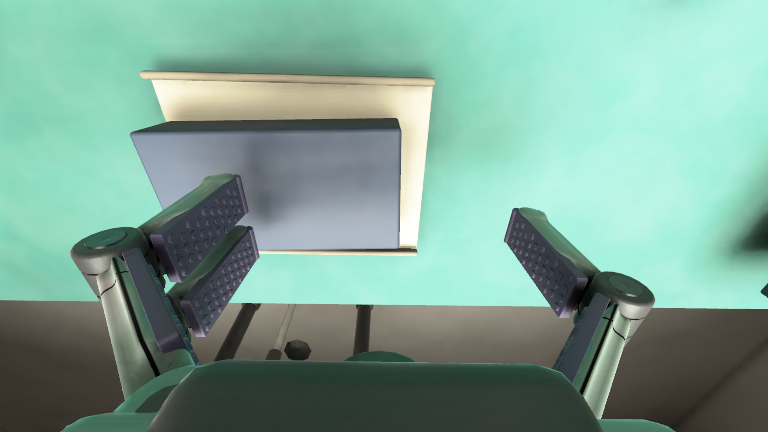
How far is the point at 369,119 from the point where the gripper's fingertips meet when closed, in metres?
0.059

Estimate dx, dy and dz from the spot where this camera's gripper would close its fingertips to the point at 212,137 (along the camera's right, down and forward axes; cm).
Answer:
(-8.0, -4.0, 0.1)

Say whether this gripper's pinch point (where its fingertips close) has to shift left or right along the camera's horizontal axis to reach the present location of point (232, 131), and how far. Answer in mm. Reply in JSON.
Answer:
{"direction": "left", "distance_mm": 70}

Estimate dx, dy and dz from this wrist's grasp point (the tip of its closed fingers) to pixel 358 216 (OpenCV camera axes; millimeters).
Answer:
(-12, -2, 22)

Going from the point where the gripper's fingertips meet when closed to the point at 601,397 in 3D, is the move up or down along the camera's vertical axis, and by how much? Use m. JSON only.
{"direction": "down", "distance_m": 0.037}

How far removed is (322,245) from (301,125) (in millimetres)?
67

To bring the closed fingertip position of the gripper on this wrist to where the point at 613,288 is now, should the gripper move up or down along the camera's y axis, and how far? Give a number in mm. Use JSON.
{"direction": "down", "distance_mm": 19}

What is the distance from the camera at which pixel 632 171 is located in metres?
0.182

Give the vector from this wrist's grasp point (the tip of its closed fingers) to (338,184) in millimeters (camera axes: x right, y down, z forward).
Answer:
(-22, -19, 13)

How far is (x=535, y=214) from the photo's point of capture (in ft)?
0.395

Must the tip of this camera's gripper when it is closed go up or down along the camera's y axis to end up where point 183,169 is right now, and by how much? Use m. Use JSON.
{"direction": "up", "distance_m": 0.026}

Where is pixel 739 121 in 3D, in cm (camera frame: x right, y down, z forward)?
(21.1, -5.6, 16.7)

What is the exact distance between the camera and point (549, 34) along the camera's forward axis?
14.5 centimetres

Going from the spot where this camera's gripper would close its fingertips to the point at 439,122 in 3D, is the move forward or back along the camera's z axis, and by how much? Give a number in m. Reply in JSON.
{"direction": "forward", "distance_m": 0.033}

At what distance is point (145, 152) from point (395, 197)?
0.125 metres

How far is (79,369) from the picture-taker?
1.507 meters

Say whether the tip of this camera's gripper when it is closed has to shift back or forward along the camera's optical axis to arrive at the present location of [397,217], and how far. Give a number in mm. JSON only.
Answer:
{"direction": "forward", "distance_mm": 23}

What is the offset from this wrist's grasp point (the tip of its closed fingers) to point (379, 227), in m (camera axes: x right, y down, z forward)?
(-0.001, 0.004, 0.026)

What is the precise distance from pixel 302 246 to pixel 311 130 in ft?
0.222

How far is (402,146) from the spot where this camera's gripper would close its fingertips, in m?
0.057
